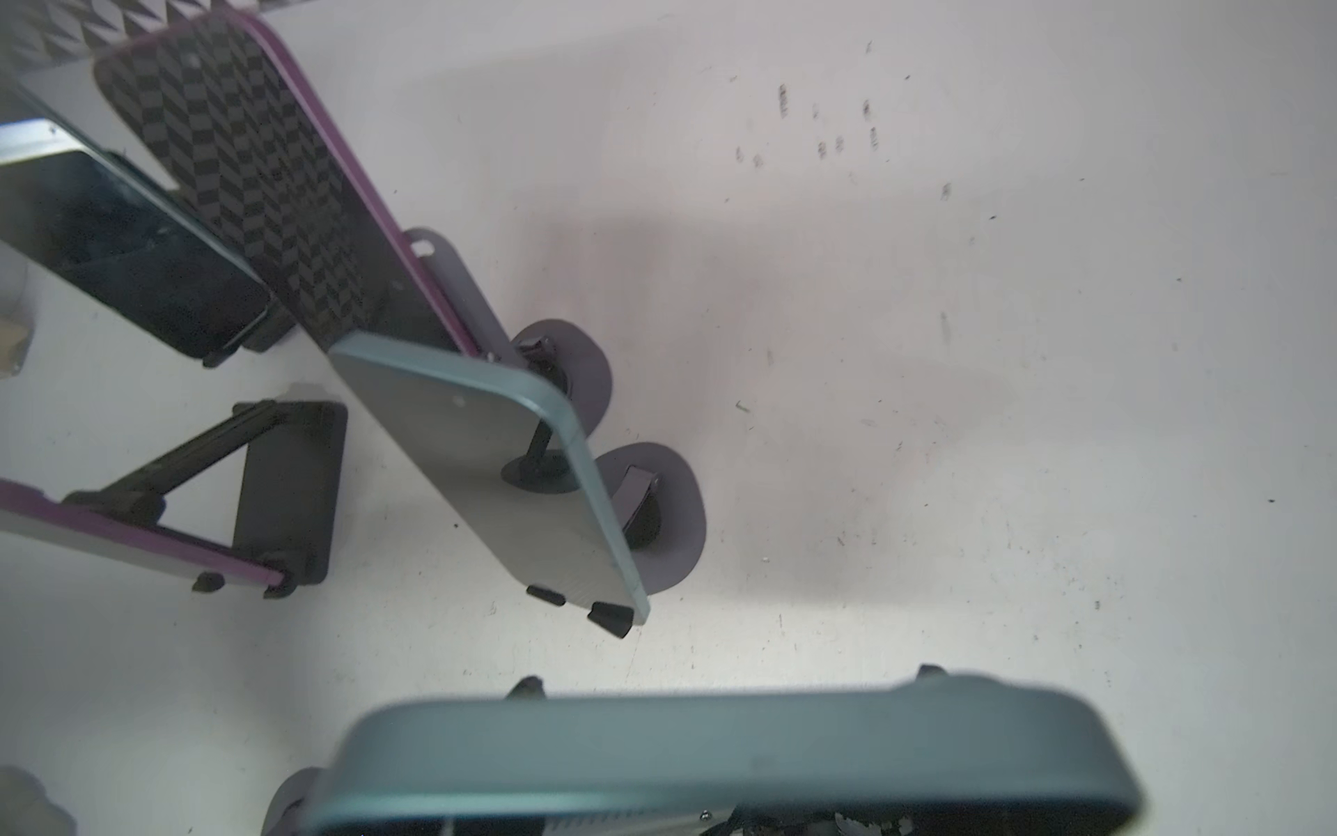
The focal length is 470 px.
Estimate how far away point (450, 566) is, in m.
0.291
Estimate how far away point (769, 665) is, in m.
0.251
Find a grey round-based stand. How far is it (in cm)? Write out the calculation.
Location: (666, 552)
Opposite edges: (635, 444), (686, 575)
Apparent span = sqrt((686 - 635)**2 + (575 - 444)**2) = 141 px
True span ~ 7.8 cm
Distance = focal length * true span / apparent span = 470 * 7.8 / 141 = 26.0 cm
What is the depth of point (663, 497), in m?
0.273
